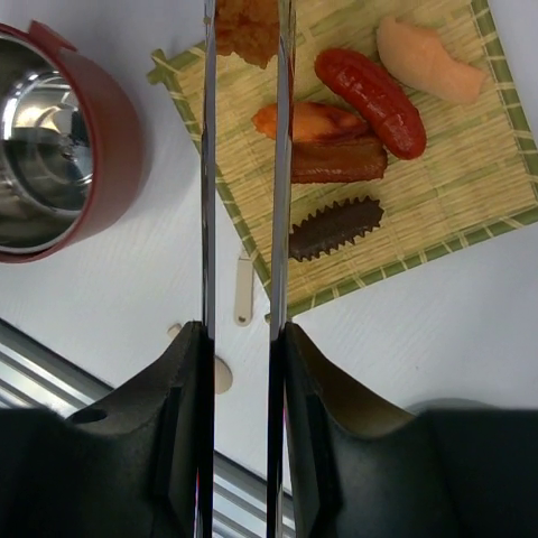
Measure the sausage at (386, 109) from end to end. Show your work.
Physical size ≈ 9.1 cm
Opposite edges: (327, 49), (425, 148)
Apparent size = sqrt((425 - 327)^2 + (148 - 49)^2) = 139 px
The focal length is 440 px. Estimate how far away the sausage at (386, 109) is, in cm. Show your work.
Distance = focal length * physical size / apparent size = 440 * 9.1 / 139 = 28.8 cm
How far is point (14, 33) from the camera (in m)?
0.245
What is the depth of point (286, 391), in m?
0.118
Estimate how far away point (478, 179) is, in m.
0.304
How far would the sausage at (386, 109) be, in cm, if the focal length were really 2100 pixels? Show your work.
Distance = focal length * physical size / apparent size = 2100 * 9.1 / 139 = 137.5 cm
